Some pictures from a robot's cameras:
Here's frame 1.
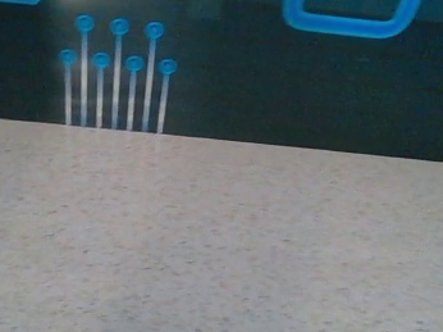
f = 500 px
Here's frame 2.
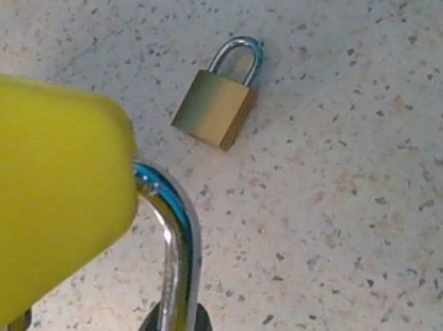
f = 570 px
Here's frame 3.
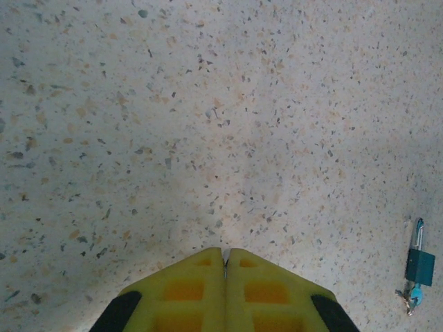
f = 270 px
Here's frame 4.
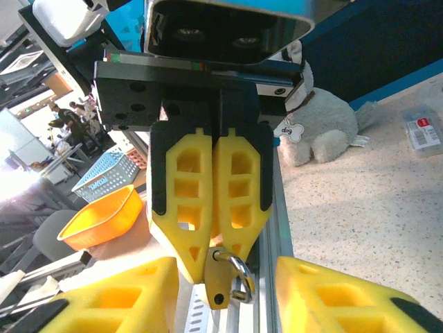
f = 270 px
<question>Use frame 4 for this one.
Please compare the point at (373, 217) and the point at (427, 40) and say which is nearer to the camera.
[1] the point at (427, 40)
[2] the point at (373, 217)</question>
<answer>2</answer>
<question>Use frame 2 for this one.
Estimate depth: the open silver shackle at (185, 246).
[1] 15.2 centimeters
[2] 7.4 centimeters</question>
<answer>2</answer>
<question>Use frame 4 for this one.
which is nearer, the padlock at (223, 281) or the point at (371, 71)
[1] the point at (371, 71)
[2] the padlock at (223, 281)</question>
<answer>2</answer>
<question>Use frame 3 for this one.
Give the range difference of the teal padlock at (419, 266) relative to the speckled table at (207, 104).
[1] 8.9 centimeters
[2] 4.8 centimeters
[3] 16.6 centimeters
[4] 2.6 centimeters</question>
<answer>1</answer>
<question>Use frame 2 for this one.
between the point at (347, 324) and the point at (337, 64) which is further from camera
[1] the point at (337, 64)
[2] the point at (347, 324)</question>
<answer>1</answer>
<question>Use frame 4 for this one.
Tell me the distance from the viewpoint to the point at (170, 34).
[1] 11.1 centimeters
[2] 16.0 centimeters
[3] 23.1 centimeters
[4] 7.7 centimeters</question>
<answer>4</answer>
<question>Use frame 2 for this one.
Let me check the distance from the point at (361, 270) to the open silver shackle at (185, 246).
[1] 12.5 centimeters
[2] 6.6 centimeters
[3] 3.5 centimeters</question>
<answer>1</answer>
